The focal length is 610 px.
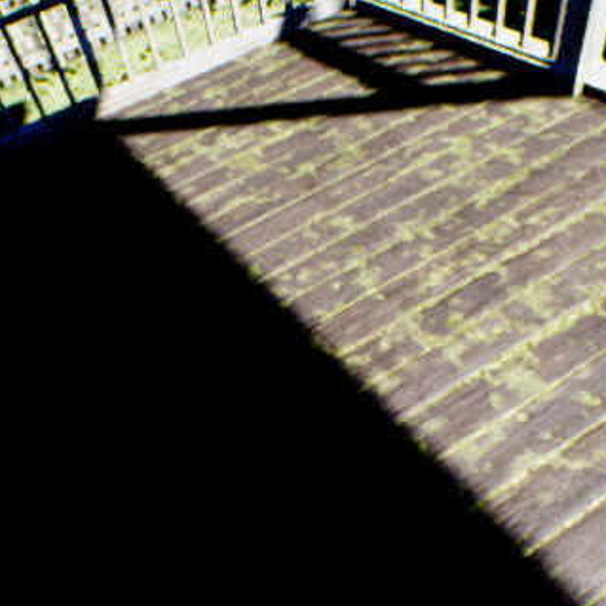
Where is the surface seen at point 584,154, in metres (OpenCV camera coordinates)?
(1.67, -0.84, 3.96)

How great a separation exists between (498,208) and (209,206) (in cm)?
179

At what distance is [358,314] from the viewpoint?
10.6ft

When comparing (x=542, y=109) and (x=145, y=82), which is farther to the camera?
(x=145, y=82)

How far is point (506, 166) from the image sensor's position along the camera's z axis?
3986 millimetres

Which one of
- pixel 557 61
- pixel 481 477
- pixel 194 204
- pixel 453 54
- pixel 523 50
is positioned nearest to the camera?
pixel 481 477

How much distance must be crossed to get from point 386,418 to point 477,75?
3152 millimetres

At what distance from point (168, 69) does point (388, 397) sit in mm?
3893

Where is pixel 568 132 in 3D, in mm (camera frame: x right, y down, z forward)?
(1654, -1016, 4157)

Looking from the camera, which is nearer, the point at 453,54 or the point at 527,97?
the point at 527,97

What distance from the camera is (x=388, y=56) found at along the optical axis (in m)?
5.31

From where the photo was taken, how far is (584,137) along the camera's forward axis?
409 cm

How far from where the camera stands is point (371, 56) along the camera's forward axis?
17.6 ft

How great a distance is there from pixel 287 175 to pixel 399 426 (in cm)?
217

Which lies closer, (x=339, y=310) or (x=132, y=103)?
(x=339, y=310)

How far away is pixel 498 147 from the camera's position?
4.15 meters

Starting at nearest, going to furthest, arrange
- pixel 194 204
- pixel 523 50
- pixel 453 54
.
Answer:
1. pixel 194 204
2. pixel 523 50
3. pixel 453 54

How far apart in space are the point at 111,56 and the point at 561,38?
6.54 meters

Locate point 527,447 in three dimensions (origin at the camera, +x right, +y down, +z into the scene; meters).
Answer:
(0.93, 0.61, 2.51)

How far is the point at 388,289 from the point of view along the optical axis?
3.32m

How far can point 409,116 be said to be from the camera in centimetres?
458

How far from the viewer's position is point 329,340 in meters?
3.11

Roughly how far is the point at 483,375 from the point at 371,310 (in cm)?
68
